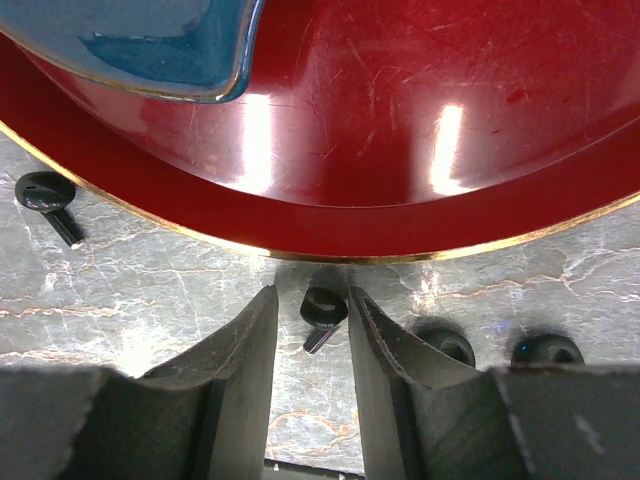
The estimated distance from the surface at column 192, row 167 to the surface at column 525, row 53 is 111 mm.
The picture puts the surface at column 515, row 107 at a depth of 117 mm.
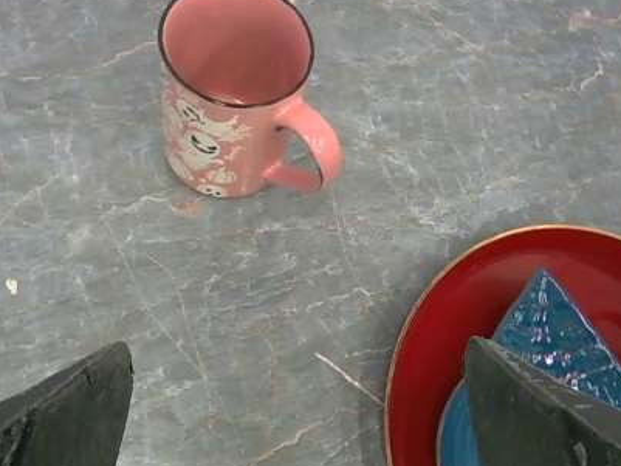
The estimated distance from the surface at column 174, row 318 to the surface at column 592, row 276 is 314 mm.
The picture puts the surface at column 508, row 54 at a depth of 542 mm.
